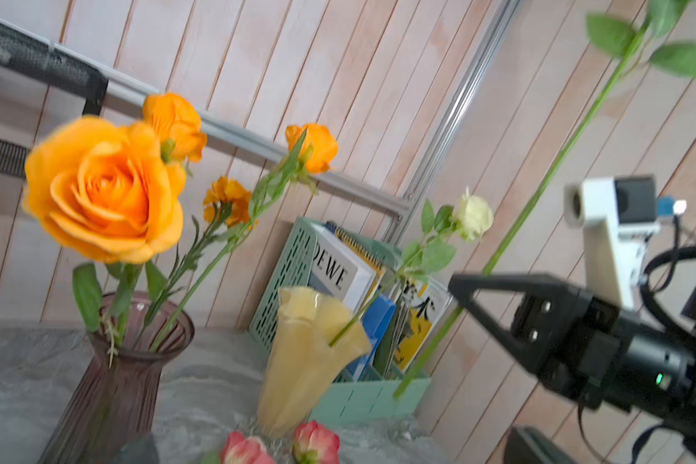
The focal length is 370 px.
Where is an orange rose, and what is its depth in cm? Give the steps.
Position in the image: (102, 187)
Edges: (99, 261), (108, 122)
Size in the image = √((108 - 99)² + (261 - 122)²) = 139 px
Physical size ≈ 7.0 cm
Distance = focal length · physical size / size in the image = 370 · 7.0 / 139 = 18.6 cm
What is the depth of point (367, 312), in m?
0.692
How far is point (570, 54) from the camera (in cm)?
76.0
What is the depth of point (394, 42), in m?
0.776
